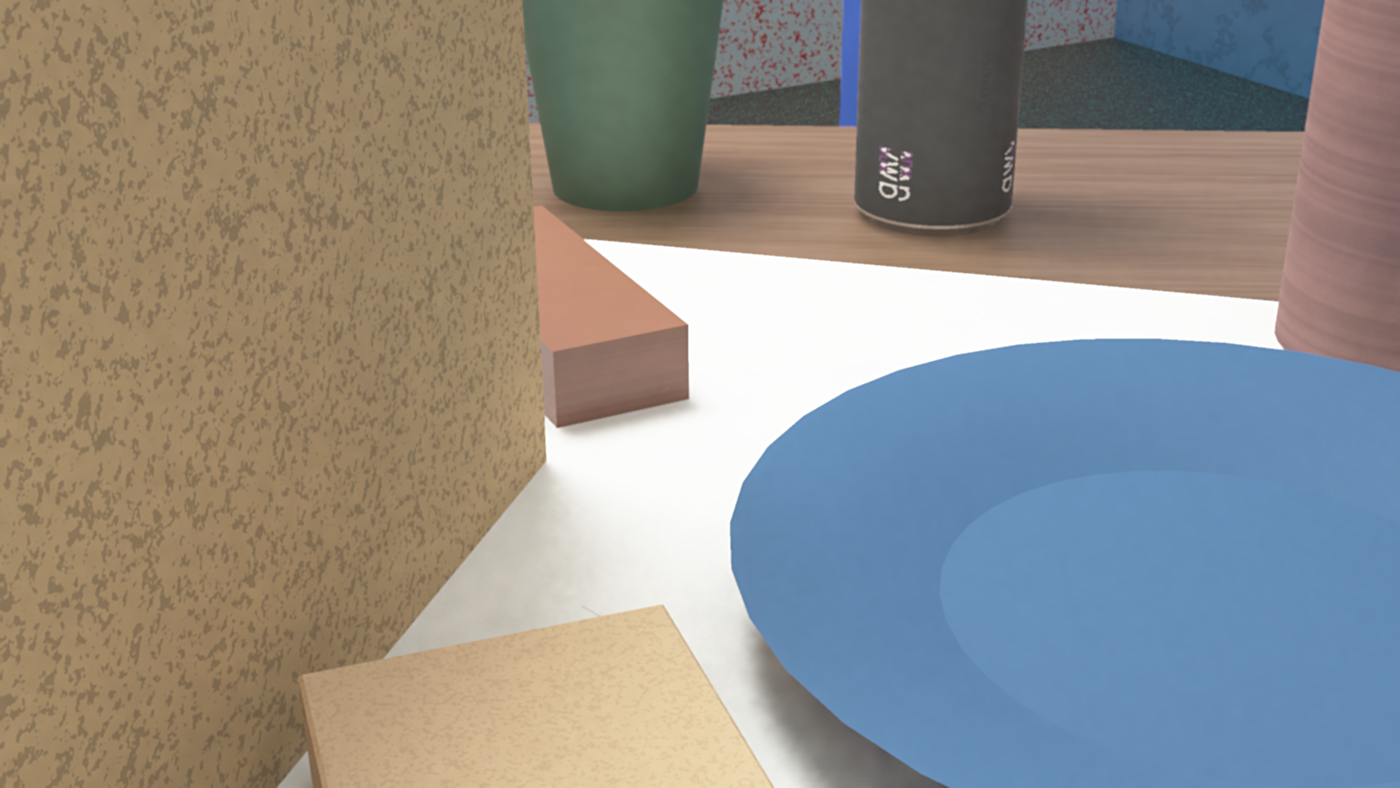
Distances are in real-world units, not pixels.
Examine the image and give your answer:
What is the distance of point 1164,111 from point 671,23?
2.982m

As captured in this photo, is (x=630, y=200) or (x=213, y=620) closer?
(x=213, y=620)

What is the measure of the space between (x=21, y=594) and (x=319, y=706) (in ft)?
0.222

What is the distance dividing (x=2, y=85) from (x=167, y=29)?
35 millimetres

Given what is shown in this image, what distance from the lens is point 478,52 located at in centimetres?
33.6

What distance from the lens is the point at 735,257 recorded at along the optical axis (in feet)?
1.721

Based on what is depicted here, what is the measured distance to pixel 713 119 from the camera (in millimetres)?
3305

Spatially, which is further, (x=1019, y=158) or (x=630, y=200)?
(x=1019, y=158)

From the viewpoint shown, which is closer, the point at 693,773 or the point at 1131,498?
the point at 693,773

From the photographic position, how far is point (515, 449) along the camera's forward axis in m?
0.381

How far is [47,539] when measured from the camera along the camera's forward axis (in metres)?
0.223

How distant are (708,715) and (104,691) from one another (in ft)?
0.308

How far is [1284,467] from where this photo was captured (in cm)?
38.3

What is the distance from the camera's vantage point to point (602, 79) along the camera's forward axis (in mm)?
544

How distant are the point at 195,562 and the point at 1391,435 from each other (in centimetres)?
27.0

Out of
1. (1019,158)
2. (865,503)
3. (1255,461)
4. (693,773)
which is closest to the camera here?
(693,773)

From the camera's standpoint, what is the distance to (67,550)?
227 mm

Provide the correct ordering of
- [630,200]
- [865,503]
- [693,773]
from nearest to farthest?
[693,773]
[865,503]
[630,200]

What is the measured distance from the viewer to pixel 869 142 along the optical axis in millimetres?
542

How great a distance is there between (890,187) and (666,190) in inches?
3.13

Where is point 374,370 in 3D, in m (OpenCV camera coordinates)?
(-0.061, -0.004, 0.309)

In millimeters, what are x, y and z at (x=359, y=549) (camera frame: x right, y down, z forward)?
(-64, 29, 312)

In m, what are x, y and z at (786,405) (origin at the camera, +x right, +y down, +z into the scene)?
(0.022, 0.003, 0.428)
